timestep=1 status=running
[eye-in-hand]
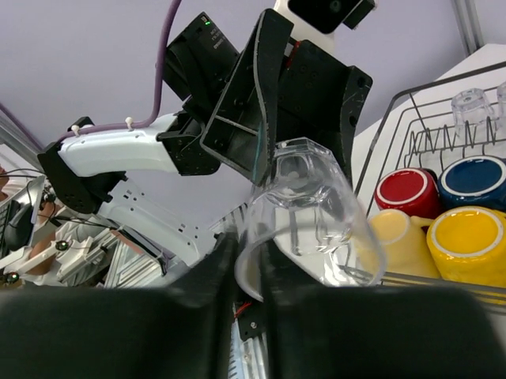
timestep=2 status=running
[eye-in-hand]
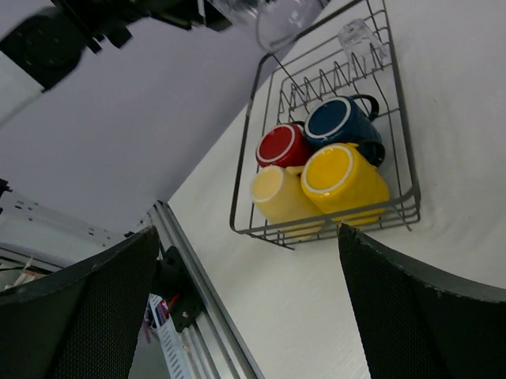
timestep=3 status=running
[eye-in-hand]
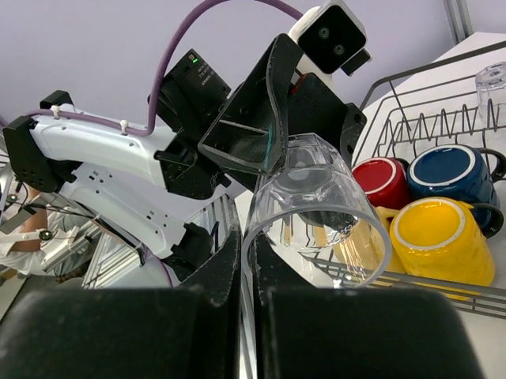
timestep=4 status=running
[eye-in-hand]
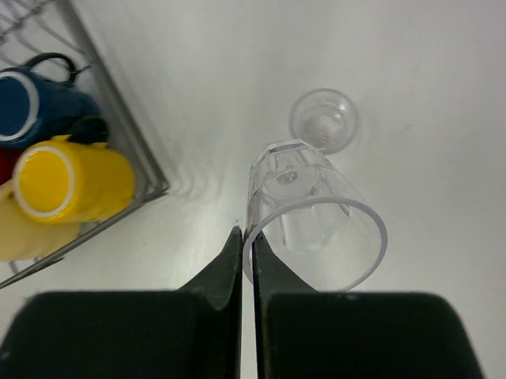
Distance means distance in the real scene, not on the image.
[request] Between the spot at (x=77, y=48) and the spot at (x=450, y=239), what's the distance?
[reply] 513 millimeters
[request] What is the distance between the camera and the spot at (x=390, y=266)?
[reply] 343 millimeters
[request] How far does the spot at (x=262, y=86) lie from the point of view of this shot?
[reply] 371 millimeters
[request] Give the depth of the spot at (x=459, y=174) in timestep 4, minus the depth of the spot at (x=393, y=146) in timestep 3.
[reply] -253 millimeters
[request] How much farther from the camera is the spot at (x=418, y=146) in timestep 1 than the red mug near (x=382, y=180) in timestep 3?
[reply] 212 millimeters
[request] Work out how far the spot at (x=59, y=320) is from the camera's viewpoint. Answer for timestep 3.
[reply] 33 millimeters
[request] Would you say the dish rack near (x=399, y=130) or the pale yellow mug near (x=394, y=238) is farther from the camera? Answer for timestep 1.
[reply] the dish rack
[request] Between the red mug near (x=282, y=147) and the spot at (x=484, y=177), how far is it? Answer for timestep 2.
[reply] 254 millimeters
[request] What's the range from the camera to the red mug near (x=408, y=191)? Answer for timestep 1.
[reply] 430 millimeters
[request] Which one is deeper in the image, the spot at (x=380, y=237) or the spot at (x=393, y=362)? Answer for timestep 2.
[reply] the spot at (x=380, y=237)
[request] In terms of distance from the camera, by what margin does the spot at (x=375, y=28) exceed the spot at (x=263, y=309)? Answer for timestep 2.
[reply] 145 millimeters
